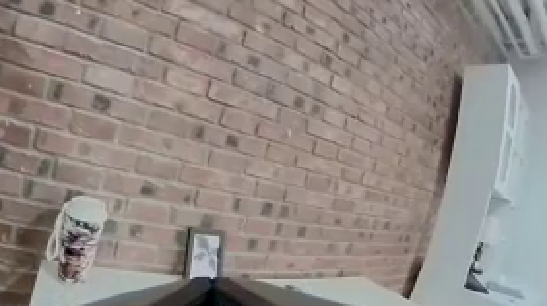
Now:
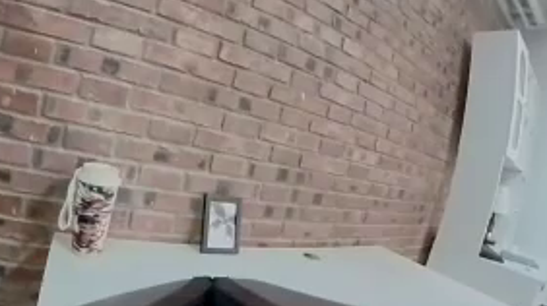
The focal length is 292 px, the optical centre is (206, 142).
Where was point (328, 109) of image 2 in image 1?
[315, 145]
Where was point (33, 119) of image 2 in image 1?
[25, 151]
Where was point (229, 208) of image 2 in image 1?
[213, 240]
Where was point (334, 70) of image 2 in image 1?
[322, 107]
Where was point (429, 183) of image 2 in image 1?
[416, 213]
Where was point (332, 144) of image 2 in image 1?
[318, 178]
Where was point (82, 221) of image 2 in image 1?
[68, 253]
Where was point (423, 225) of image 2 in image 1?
[409, 255]
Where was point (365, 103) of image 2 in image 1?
[353, 138]
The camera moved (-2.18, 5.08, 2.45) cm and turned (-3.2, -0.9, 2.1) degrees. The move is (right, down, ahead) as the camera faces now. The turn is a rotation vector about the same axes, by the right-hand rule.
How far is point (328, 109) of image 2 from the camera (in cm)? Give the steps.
Match in image 1: (315, 145)
Lens distortion: too large to triangulate
Estimated depth ≈ 88.1 cm
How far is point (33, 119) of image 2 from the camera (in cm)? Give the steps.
Match in image 1: (25, 151)
Lens distortion: too large to triangulate
Estimated depth ≈ 56.7 cm
